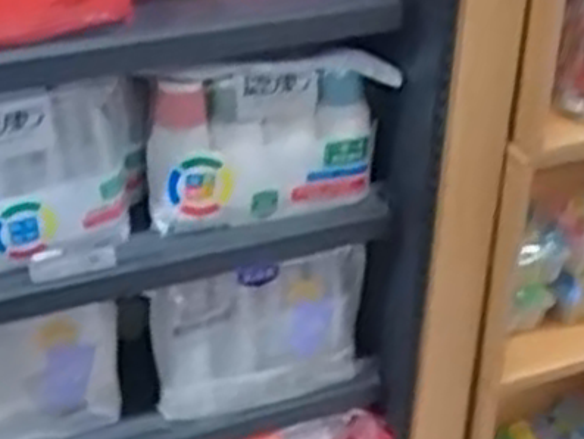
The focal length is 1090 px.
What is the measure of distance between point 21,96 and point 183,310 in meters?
0.384

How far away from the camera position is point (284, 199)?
1431 millimetres

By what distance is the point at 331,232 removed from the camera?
4.809ft

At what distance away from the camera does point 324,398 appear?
161.6 centimetres

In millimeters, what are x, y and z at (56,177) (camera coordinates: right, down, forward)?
(-283, -51, 1315)

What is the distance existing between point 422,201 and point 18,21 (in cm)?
55.7

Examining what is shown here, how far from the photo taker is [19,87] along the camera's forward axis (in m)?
1.216

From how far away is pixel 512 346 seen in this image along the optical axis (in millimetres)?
1599

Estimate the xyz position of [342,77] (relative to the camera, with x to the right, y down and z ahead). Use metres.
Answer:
(0.062, -0.177, 1.354)

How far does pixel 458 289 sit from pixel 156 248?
1.455 feet

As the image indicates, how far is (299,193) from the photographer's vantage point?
1.418 meters

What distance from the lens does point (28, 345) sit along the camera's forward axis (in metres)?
1.408

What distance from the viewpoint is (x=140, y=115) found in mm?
1357

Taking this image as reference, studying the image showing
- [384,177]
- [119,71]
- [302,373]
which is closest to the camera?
[119,71]

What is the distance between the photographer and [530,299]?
1563 millimetres

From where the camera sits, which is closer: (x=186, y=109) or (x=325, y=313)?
(x=186, y=109)

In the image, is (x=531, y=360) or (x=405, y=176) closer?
(x=405, y=176)

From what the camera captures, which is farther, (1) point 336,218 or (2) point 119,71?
(1) point 336,218

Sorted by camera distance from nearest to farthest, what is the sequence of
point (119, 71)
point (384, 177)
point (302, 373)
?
point (119, 71) → point (384, 177) → point (302, 373)

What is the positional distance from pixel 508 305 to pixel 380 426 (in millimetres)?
269

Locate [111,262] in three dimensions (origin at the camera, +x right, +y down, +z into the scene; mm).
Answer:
(-222, 53, 1343)

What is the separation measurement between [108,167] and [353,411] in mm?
546

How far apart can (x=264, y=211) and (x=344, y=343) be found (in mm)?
278
